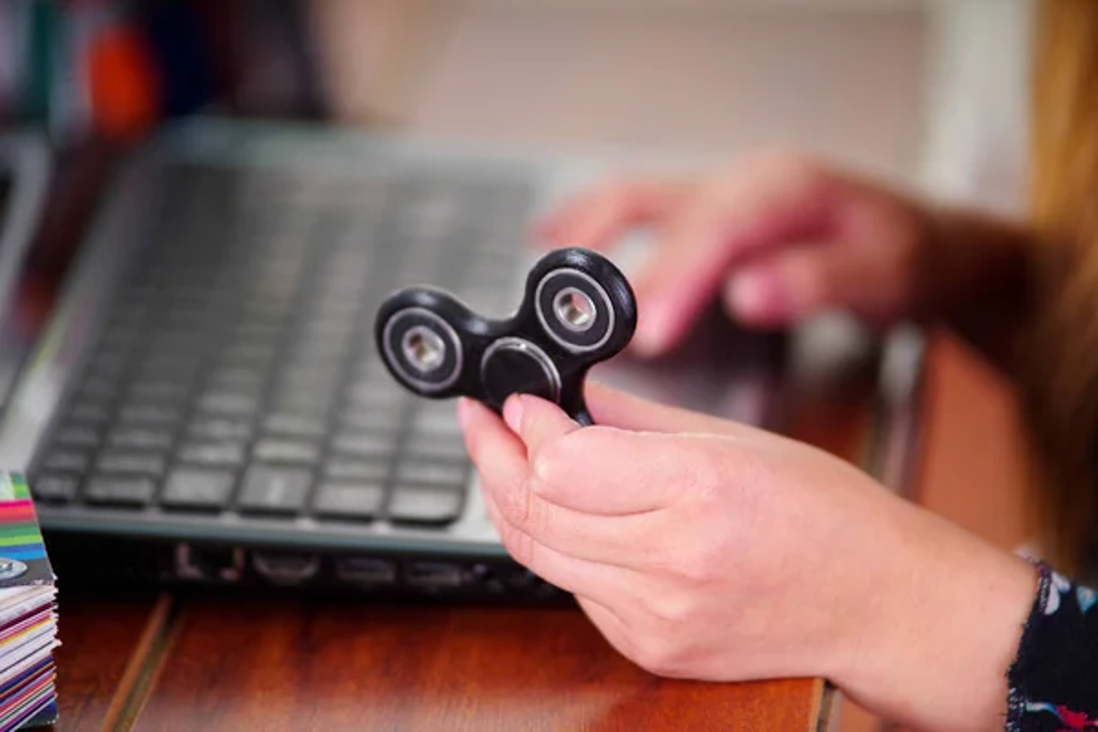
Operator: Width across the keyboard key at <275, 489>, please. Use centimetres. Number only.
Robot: 1.5
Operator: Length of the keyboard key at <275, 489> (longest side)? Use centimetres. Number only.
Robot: 2.4
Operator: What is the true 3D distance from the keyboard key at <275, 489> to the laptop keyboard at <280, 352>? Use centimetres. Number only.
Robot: 9.9
